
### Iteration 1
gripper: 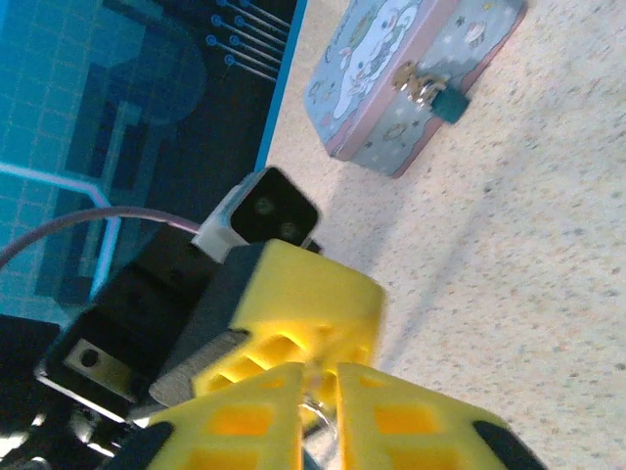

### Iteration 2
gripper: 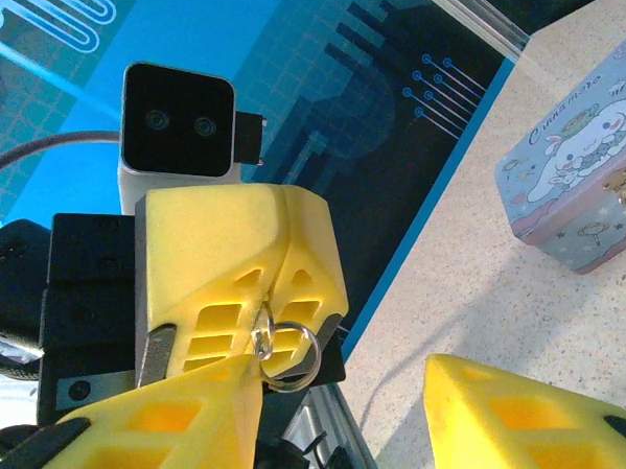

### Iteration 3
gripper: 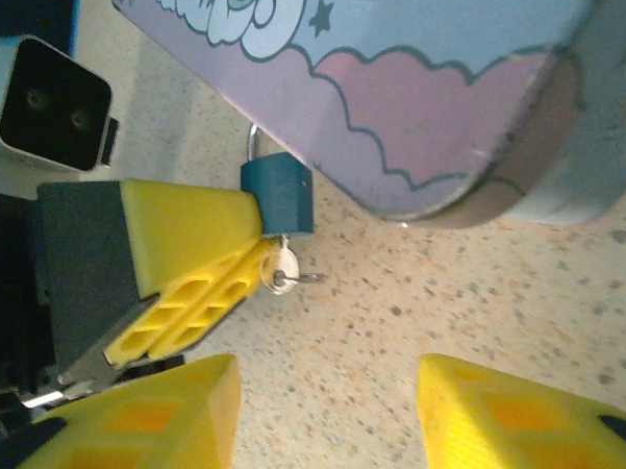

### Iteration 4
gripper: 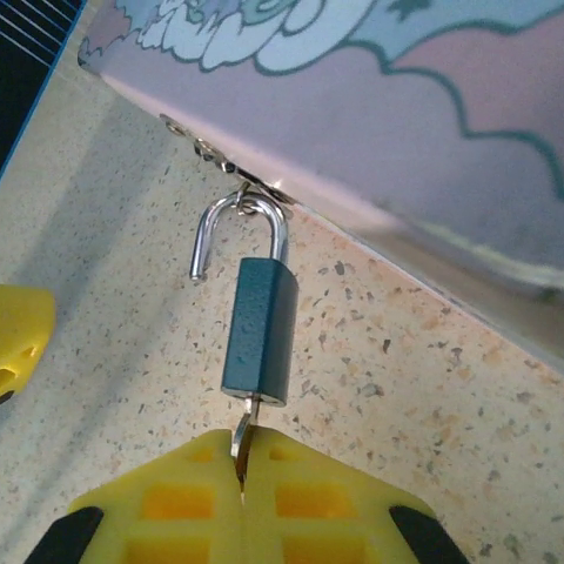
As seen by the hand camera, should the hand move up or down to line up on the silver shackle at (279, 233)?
up
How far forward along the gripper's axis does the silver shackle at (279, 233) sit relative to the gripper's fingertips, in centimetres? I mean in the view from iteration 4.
2.6 cm
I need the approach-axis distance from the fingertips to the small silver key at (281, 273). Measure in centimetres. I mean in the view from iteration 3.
3.5 cm
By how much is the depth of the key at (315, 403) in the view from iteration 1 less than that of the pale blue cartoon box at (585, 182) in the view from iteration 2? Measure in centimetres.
19.7 cm
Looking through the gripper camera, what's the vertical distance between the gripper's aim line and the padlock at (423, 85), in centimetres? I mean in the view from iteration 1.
4.8 cm up
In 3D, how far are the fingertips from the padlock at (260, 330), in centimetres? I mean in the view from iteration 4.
2.9 cm
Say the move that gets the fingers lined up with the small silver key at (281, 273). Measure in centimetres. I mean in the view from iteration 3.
1.3 cm left and 0.4 cm up
